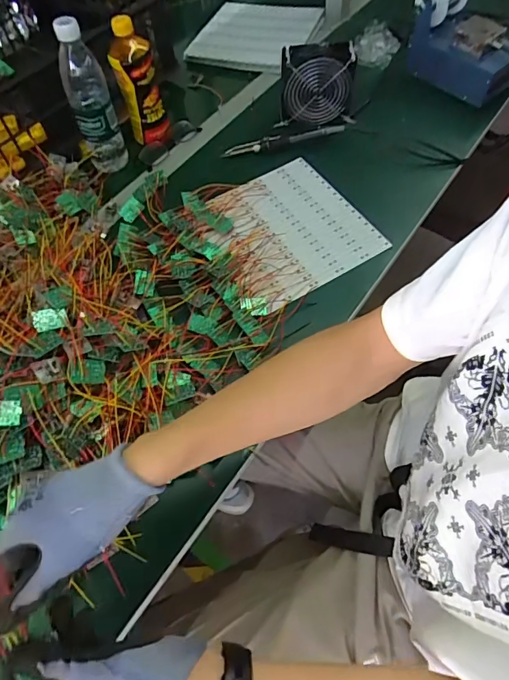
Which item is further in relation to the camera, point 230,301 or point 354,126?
point 354,126

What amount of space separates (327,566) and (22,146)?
0.818 metres

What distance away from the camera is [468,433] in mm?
389

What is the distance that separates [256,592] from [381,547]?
194 mm

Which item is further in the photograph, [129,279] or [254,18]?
[254,18]

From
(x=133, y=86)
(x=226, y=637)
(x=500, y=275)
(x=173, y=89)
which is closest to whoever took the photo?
(x=500, y=275)

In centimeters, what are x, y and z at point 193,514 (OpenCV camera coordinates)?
(-6.8, 19.3, 50.2)

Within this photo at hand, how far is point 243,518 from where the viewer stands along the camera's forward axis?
115.9 centimetres

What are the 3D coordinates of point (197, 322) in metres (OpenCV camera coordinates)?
(-0.075, -0.023, 0.604)

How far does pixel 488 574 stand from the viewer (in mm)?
340

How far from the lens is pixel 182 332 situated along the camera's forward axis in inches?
23.57

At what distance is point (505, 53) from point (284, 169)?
470 millimetres

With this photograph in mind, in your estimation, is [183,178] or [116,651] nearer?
[116,651]

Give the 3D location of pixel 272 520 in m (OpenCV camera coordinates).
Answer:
(0.047, 0.463, 1.169)

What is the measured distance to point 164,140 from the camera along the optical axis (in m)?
0.816

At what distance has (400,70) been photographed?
0.912m

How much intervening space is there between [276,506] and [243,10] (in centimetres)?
120.6

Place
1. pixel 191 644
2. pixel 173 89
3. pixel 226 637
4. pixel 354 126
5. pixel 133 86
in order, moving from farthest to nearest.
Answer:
pixel 173 89
pixel 354 126
pixel 133 86
pixel 226 637
pixel 191 644

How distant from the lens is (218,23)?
1048 millimetres

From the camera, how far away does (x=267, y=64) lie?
0.946m

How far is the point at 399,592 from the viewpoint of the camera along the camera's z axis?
55.4 centimetres

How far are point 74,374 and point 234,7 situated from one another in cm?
100.9

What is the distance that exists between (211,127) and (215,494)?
2.207 feet
